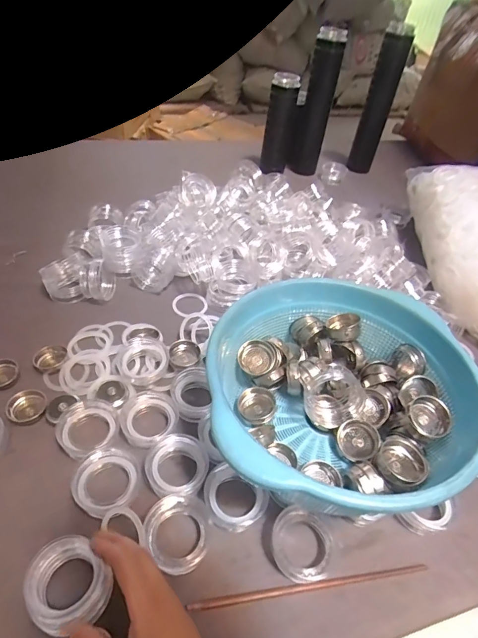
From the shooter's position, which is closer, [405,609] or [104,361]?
[405,609]

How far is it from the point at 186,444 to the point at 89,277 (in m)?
0.321

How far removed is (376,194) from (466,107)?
321mm

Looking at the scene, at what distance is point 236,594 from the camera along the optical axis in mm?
384

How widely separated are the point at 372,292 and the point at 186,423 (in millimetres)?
290

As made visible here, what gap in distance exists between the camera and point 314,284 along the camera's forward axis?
19.88 inches

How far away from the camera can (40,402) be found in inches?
19.58

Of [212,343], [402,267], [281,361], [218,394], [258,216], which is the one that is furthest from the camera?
[258,216]

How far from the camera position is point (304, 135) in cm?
102.8

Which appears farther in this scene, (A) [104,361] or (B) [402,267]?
(B) [402,267]

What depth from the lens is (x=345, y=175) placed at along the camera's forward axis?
107.7 cm

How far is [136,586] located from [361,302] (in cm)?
38.8

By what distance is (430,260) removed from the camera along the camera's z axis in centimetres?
78.0

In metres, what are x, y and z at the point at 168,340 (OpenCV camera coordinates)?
(-0.112, 0.034, 0.620)

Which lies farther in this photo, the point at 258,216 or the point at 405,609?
the point at 258,216

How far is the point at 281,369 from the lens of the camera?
49.0cm

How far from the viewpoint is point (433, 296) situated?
0.709m

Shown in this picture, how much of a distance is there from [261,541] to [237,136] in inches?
87.76

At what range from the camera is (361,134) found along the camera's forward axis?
1082 millimetres

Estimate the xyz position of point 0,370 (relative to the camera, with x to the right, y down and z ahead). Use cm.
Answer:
(-31.9, 6.9, 52.4)

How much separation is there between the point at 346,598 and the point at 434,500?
0.502ft

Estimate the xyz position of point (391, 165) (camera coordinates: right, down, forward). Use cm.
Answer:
(44.4, -44.6, 114.1)

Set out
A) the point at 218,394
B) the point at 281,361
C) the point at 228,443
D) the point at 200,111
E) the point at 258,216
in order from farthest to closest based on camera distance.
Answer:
the point at 200,111
the point at 258,216
the point at 281,361
the point at 218,394
the point at 228,443
